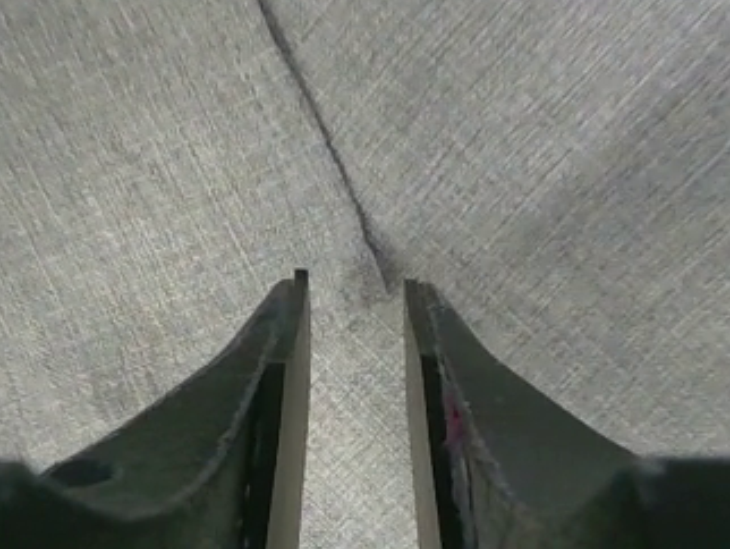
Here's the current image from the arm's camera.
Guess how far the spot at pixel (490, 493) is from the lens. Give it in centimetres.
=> Around 7.6 cm.
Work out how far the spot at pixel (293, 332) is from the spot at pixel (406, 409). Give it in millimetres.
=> About 53 mm apart.
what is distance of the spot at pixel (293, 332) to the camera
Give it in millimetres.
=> The spot at pixel (293, 332) sits about 133 mm away.
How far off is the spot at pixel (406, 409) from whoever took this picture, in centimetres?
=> 17.9 cm or so.
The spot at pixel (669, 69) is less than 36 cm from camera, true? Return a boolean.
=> True
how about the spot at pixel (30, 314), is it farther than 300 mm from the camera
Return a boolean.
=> False
